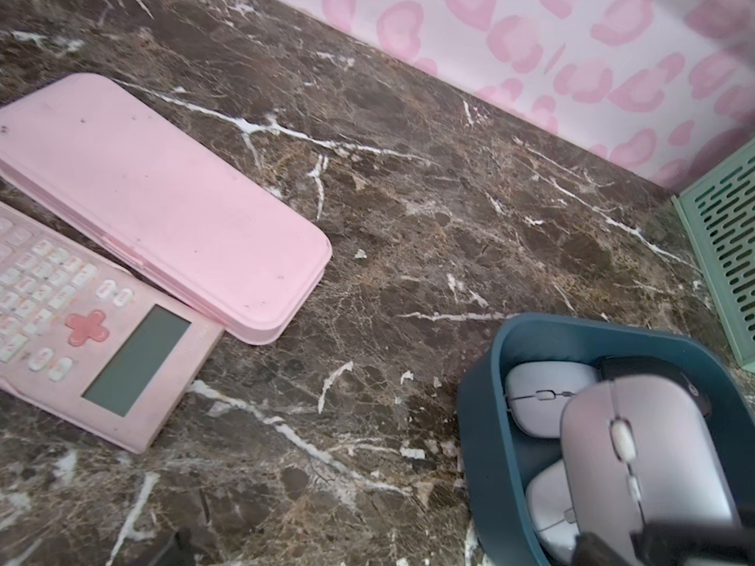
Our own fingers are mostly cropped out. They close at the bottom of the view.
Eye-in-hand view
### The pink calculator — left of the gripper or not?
yes

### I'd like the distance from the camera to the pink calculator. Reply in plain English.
The distance from the camera to the pink calculator comes out to 20.0 cm.

